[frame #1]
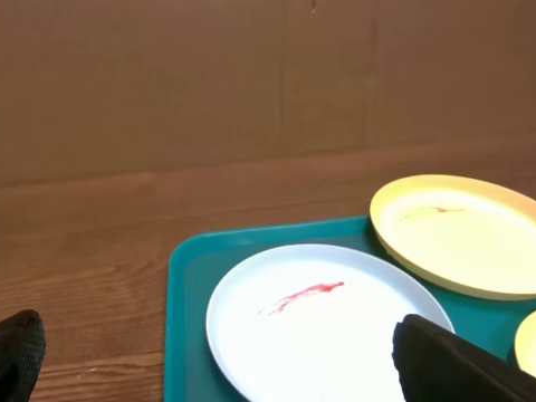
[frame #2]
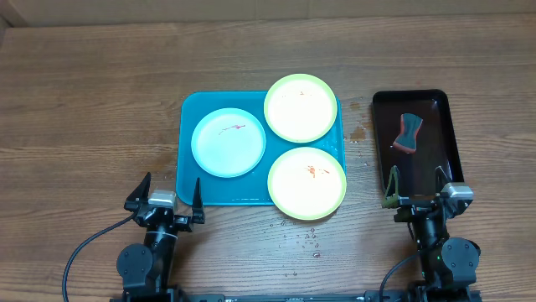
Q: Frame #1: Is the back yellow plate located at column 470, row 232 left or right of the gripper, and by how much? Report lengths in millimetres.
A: right 267 mm
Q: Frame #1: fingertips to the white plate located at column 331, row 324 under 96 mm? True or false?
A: false
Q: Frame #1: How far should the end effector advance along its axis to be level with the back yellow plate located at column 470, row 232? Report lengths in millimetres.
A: 259 mm
